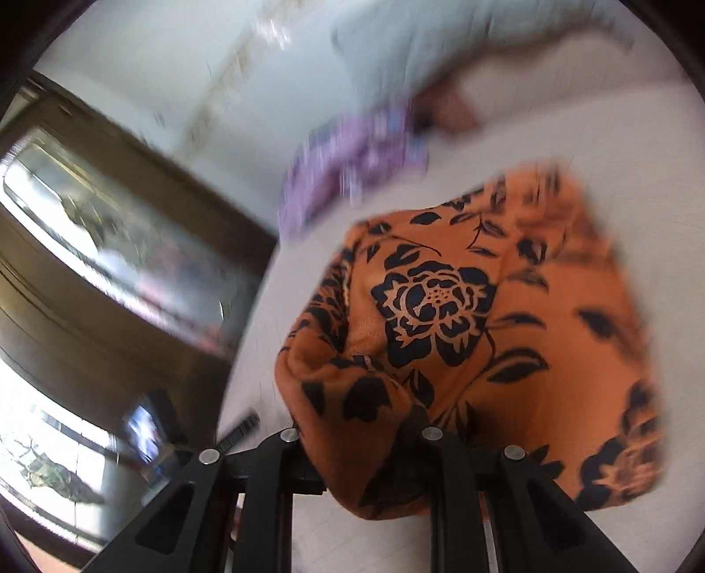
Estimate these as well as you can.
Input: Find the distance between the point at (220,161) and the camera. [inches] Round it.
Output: I'd estimate 40 in.
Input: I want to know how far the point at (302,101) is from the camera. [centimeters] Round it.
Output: Maybe 73 cm.
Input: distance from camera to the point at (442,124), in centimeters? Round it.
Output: About 45 cm.
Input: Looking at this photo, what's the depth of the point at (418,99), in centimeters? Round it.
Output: It's about 44 cm away.
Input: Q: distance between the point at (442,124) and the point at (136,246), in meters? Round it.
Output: My estimate is 1.05 m.
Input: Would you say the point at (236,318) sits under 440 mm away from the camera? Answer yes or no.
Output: no
